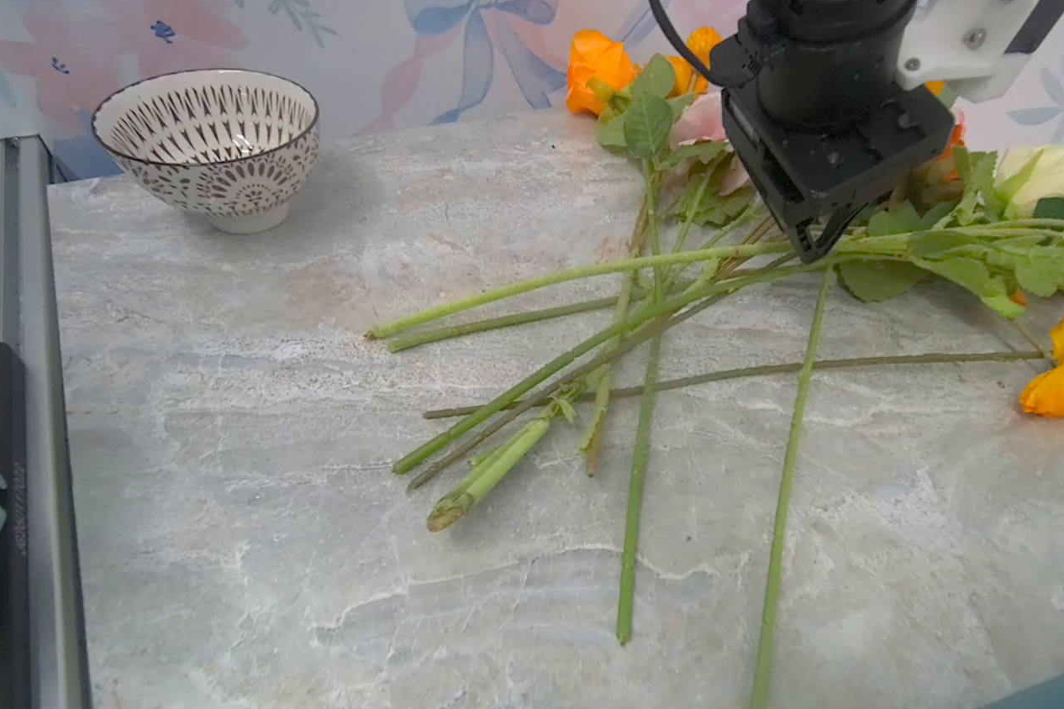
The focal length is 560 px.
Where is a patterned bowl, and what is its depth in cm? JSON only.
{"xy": [214, 134], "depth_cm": 36.8}
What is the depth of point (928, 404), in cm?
34.4
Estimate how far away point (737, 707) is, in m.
0.23
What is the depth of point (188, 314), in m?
0.31
